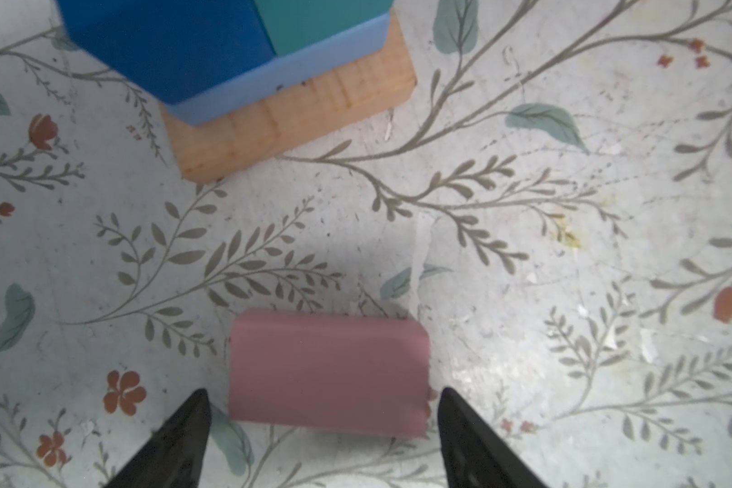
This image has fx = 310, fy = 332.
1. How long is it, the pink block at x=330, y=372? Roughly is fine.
Roughly 59 mm.
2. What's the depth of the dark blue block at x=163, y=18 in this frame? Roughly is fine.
Estimated at 52 mm.
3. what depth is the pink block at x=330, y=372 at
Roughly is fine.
92 mm or so.
